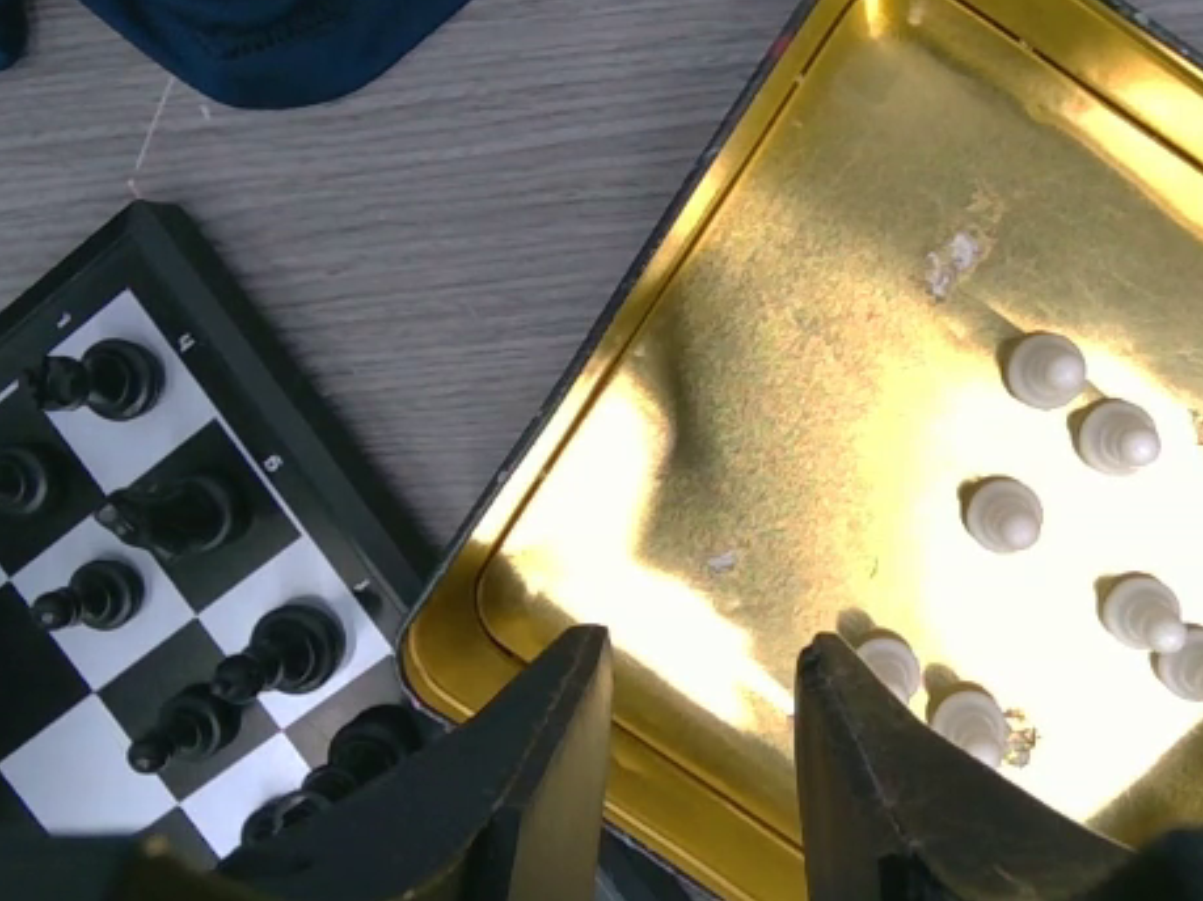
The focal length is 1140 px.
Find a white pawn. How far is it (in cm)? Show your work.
Location: (1144, 622)
Edges: (1110, 591), (1184, 640)
Size in the image = sqrt((1184 - 1110)^2 + (640 - 591)^2) = 89 px
Actual size ≈ 1.8 cm
Depth = focal length * actual size / size in the image = 1140 * 1.8 / 89 = 23.1 cm
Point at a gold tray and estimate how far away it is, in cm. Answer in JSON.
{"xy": [989, 174], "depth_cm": 23.4}
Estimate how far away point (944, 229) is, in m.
0.237
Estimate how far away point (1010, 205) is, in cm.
23.5
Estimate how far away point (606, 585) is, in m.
0.255
